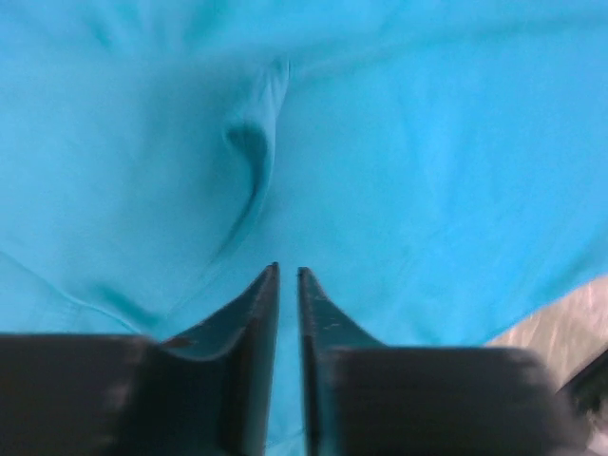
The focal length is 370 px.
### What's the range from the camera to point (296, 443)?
Around 262 millimetres

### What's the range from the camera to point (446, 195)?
Around 266 millimetres

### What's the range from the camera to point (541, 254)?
Around 340 millimetres

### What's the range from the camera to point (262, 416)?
Around 99 millimetres

